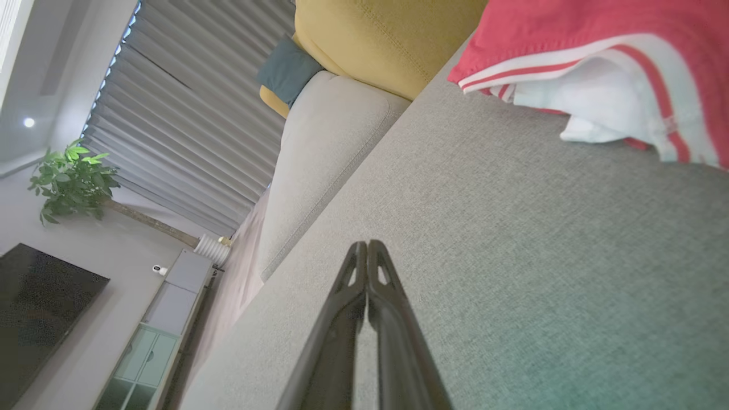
Operator: Say the depth of the spot at (177, 141). Reply in plain English.
Robot: In this image, the depth of the spot at (177, 141) is roughly 10.9 ft.
Operator: Say the depth of the spot at (240, 177). Reply in plain English.
Robot: In this image, the depth of the spot at (240, 177) is roughly 12.1 ft.
Operator: Say the depth of the spot at (68, 261). Reply in plain English.
Robot: In this image, the depth of the spot at (68, 261) is roughly 7.9 ft.
